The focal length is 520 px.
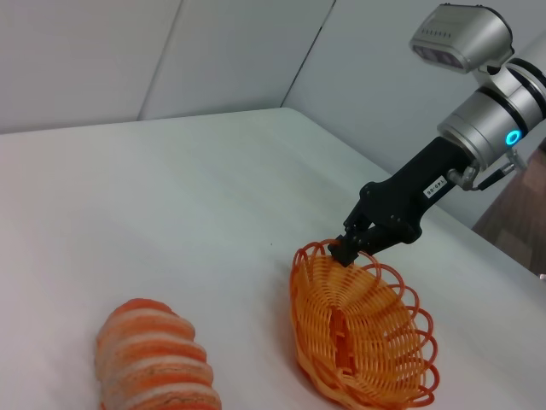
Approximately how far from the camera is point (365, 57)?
823mm

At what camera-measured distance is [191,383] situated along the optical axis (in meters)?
0.286

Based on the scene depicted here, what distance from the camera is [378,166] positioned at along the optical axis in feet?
2.804

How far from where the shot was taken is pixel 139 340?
297 millimetres

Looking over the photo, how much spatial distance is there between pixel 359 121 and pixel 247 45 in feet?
0.833

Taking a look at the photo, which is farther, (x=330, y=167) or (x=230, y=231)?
(x=330, y=167)

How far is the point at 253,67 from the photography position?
29.35 inches

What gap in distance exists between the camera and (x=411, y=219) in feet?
1.374

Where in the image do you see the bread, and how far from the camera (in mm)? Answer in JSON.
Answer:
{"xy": [153, 360], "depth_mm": 288}

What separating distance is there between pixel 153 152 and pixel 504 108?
0.340 m

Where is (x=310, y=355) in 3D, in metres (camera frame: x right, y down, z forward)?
(0.031, 0.108, 0.377)

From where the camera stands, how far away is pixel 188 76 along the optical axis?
629 mm

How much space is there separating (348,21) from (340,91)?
0.355 feet

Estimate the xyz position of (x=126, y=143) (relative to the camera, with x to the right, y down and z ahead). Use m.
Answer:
(-0.147, -0.066, 0.545)

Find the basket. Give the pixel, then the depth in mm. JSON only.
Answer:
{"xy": [359, 341], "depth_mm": 420}

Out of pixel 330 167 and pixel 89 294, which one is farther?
pixel 330 167

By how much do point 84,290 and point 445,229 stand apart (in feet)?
1.831

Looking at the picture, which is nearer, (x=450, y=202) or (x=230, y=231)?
(x=230, y=231)

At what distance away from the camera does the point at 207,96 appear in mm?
696
